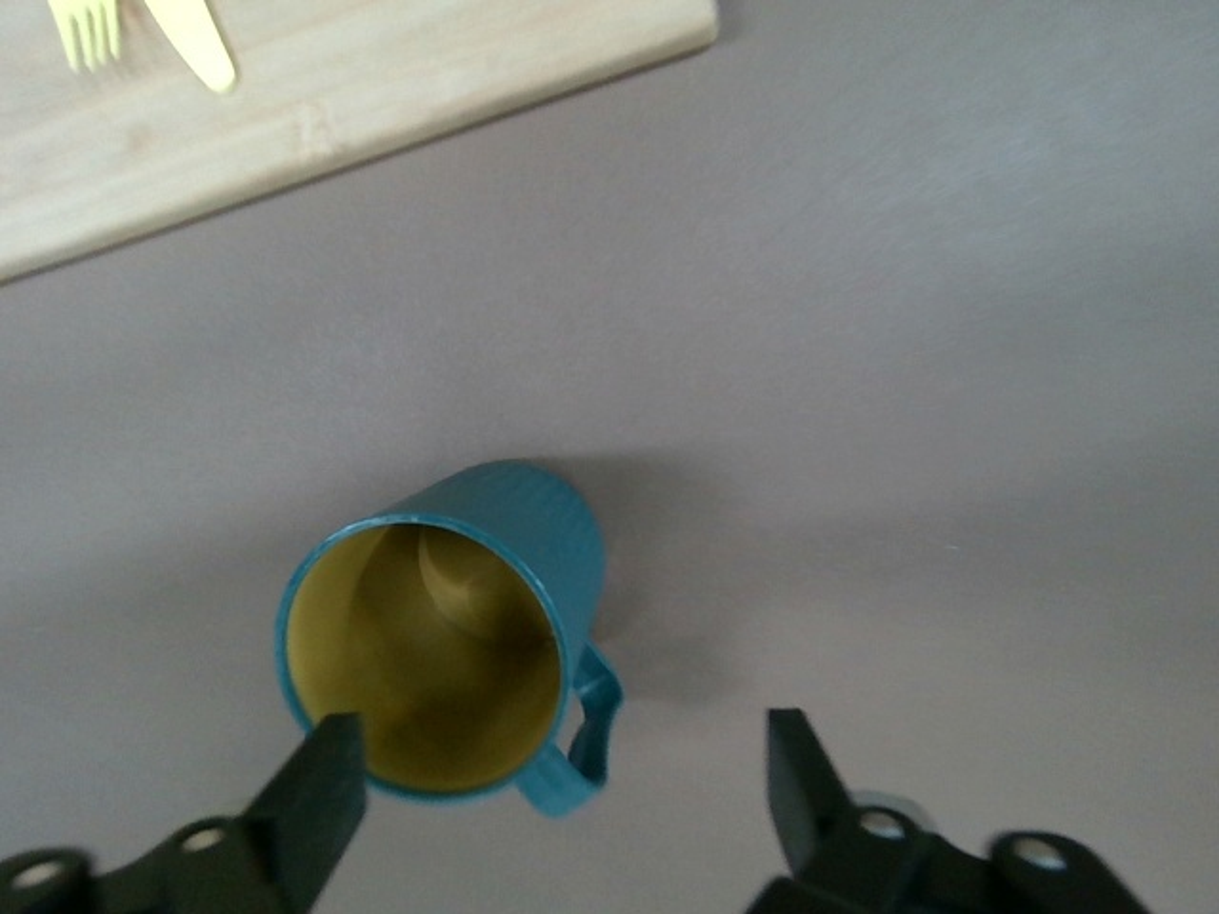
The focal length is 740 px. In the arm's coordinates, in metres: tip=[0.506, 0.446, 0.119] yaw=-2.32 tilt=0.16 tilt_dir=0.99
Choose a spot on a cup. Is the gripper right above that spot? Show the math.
Cup: pixel (439, 617)
Going straight down, the gripper lands at: (630, 575)
Error right in the image ≈ -0.065 m
Error up in the image ≈ -0.008 m
Image right, in the arm's axes = (cos(yaw), sin(yaw)) = (cos(-2.32), sin(-2.32)) = (-0.681, -0.732)
Image up, in the arm's axes = (-sin(yaw), cos(yaw)) = (0.732, -0.681)
Move = error right * image right + error up * image up = -0.065 * (-0.681, -0.732) + (-0.008) * (0.732, -0.681) = (0.038, 0.053) m
Target = tip + move = (0.506, 0.446) + (0.038, 0.053) = (0.544, 0.499) m
Length of the move = sqrt(0.038^2 + 0.053^2) = 0.065 m
Lined up (within 0.02 m)? 0.065 >= 0.02, so no
